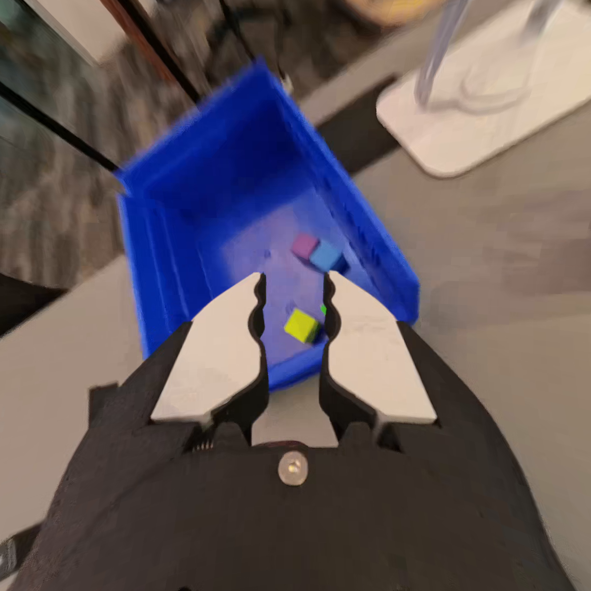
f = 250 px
Need depth of the point at (51, 369) from the camera. -> Approx. 52.0 cm
Need depth of the point at (473, 71) from the camera. -> Approx. 29.6 cm
Need depth of the point at (20, 292) from the camera. -> Approx. 69.6 cm
Need depth of the point at (469, 414) from the camera. -> Approx. 6.2 cm
Need depth of the point at (465, 282) from the camera. -> Approx. 25.2 cm
